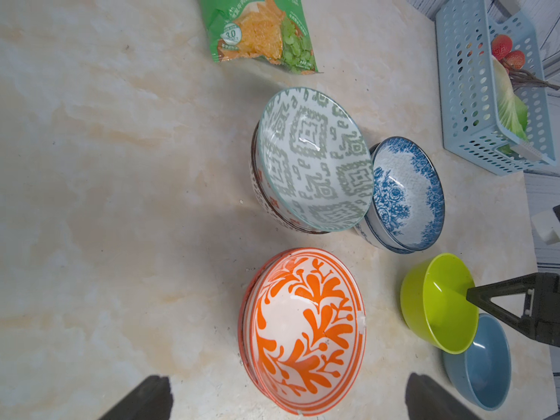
what depth is the orange-white leaf-patterned bowl at (302, 336) at
=> approximately 23.7 cm
Would you say the lime-green bowl at (438, 311) is left or right of the gripper?
=> right
How far apart sideways are the gripper tips and the orange-white leaf-patterned bowl at (302, 336), and in what direction?
=> right: 2.4 cm
